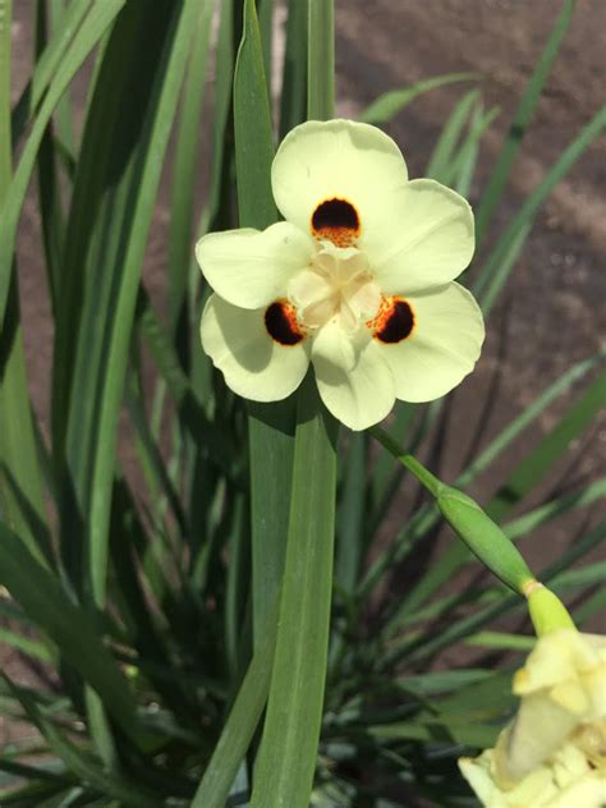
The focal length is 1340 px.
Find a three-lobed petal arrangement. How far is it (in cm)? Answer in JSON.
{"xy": [344, 281], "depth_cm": 26.4}
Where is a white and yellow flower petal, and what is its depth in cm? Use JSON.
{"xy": [340, 183], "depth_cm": 25.9}
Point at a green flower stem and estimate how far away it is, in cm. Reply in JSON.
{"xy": [468, 522], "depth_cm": 24.9}
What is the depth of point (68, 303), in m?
0.308
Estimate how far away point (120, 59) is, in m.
0.279
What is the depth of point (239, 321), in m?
0.267
